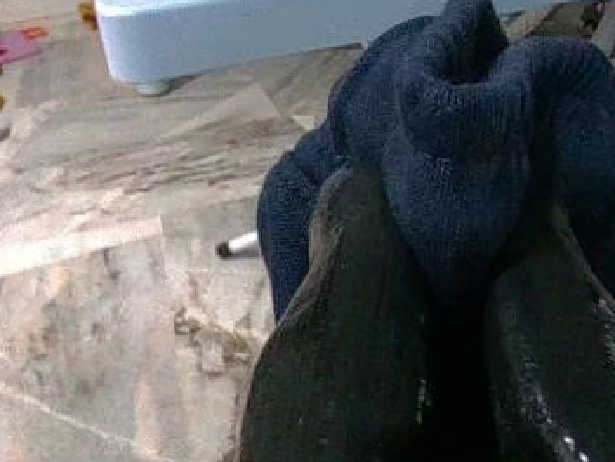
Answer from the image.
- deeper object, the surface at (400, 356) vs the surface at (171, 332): The surface at (171, 332).
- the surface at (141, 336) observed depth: 115.9 centimeters.
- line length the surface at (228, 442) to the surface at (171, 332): 23.0 centimeters.
